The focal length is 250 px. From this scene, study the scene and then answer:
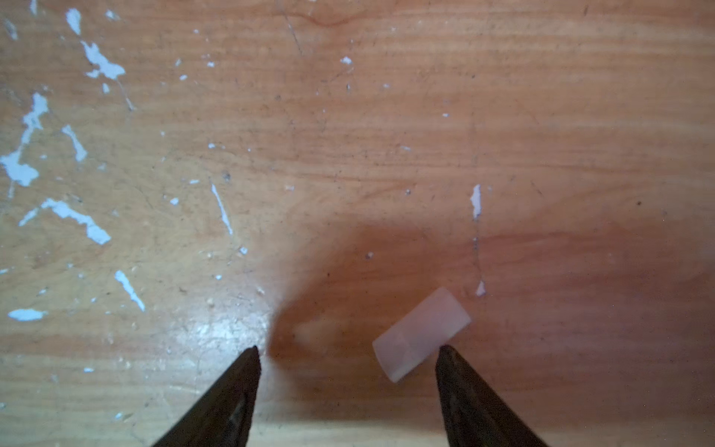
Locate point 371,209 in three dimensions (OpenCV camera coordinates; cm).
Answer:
(0.9, -0.3, 10.2)

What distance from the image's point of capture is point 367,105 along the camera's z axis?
0.333ft

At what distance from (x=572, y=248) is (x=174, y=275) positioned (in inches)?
6.46

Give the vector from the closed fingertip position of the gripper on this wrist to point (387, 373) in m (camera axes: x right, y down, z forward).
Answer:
(0.017, 0.010, 0.009)

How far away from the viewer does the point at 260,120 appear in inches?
4.04

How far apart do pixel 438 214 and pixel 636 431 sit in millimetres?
115

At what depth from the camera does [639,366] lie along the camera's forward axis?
0.332 ft

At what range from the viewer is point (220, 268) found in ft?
0.343

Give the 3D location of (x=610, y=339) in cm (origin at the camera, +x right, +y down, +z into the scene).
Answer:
(10.6, 4.7, 10.1)

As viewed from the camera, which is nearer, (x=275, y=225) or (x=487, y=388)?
(x=487, y=388)

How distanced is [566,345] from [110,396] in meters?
0.192

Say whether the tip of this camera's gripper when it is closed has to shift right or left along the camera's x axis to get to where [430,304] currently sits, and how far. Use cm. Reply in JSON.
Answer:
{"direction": "right", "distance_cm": 3.4}

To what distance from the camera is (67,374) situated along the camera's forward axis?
0.353 ft

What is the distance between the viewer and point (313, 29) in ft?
0.332

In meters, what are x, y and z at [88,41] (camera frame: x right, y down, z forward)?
(-0.108, -0.068, 0.104)

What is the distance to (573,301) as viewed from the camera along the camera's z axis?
0.101m

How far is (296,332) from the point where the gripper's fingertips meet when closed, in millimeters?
24

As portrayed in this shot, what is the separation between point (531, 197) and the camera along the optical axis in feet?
0.330

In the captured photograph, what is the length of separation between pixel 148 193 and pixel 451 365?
131mm

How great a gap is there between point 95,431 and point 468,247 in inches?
6.90

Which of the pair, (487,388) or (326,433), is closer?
(487,388)

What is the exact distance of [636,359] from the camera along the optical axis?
10.1 cm

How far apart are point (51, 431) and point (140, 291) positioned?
0.233 ft

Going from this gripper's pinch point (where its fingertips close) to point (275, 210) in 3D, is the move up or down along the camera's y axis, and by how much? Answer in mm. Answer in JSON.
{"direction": "up", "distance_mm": 53}
